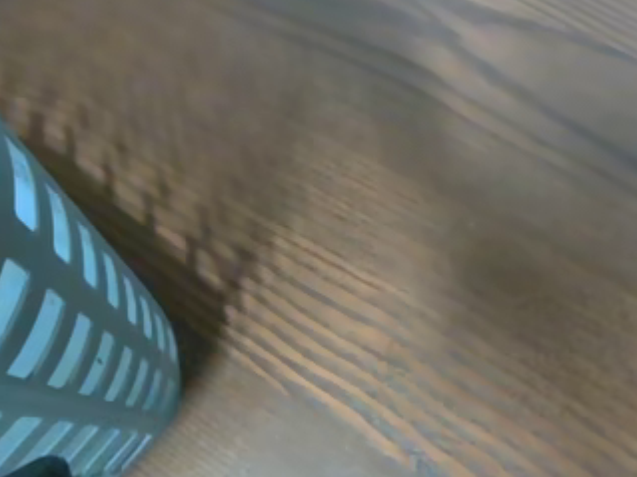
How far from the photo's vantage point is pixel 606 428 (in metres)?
0.321

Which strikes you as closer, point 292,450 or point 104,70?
point 292,450

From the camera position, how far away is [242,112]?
16.58 inches

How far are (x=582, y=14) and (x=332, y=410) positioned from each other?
299 millimetres

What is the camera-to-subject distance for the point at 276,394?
1.154ft

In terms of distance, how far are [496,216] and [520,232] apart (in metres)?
0.017

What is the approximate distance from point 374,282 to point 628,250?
0.479 feet

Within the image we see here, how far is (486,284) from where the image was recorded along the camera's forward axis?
358mm

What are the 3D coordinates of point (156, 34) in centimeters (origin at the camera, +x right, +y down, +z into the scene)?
(-10.7, -13.6, 45.3)

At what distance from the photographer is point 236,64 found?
0.436 metres

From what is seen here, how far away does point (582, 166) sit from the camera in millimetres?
377

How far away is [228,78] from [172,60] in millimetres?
42

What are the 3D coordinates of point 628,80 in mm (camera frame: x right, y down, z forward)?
(194, -99, 394)

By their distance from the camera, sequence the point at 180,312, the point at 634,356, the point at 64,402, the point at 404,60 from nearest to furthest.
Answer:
the point at 64,402, the point at 634,356, the point at 180,312, the point at 404,60

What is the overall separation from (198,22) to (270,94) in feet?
0.257

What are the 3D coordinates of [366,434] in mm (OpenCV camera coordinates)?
(26, 103, 337)

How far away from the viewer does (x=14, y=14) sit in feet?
1.558

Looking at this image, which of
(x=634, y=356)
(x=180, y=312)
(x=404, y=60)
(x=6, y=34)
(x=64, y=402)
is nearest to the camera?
(x=64, y=402)

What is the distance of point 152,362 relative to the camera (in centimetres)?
28.3

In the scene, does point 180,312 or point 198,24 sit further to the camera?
point 198,24

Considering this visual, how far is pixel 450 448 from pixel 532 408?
4.8 cm

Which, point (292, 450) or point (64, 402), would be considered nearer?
point (64, 402)

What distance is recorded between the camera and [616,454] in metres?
0.315
